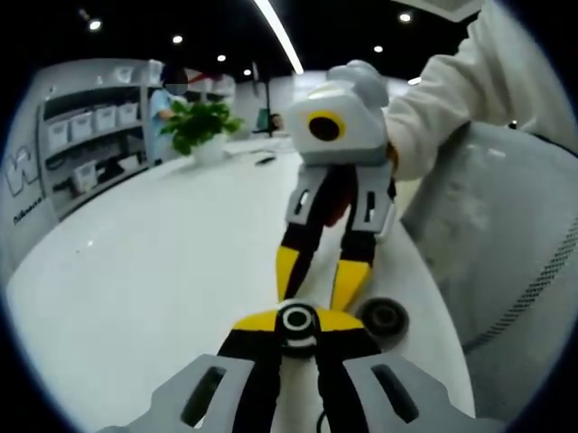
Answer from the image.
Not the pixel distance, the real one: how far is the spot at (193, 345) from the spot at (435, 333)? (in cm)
19.2

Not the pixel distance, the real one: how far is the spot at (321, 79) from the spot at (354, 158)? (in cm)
529.0

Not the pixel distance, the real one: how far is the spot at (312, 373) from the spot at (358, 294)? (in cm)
6.4

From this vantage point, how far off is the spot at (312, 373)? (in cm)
9.5

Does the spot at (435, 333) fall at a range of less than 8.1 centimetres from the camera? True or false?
false

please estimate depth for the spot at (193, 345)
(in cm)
10.9

